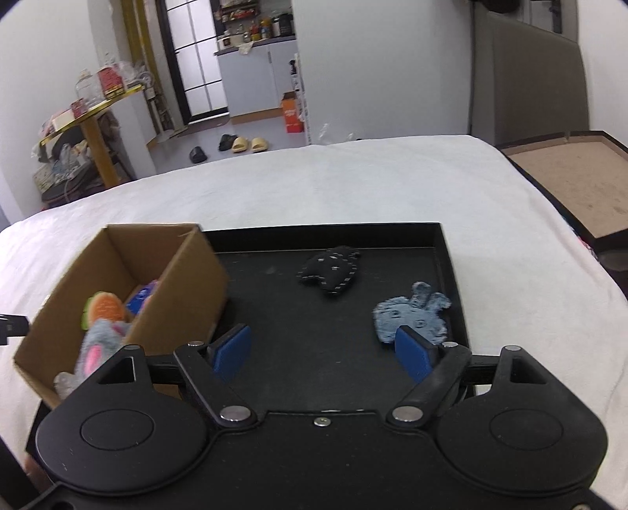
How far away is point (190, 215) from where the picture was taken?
17.65 inches

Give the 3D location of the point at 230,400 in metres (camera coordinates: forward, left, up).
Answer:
(0.061, 0.022, -0.033)

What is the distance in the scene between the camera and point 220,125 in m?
2.42

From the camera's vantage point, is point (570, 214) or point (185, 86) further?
point (185, 86)

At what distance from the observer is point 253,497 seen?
0.04 m

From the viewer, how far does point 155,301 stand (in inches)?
6.96

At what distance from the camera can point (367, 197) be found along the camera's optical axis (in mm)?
413

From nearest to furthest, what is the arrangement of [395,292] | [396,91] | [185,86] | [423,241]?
[395,292] → [423,241] → [396,91] → [185,86]

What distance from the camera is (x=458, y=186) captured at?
401 mm

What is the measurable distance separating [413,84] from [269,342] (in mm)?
1444

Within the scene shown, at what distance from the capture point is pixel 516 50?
442mm

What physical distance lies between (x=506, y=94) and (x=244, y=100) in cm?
230.8

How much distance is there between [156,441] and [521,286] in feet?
1.03

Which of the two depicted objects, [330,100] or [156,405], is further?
[330,100]

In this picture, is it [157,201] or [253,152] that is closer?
[157,201]

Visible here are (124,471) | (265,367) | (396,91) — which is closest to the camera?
(124,471)

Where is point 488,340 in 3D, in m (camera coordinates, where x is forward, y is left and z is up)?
(0.218, -0.143, -0.070)

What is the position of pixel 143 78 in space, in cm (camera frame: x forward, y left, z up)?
(208.5, 177.0, 179.1)

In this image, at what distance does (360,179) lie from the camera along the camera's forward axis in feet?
1.50

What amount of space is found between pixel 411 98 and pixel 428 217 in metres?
1.23

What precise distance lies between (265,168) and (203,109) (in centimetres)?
280.5

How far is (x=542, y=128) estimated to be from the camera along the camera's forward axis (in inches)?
20.64

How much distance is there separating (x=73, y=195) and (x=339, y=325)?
1.46 meters
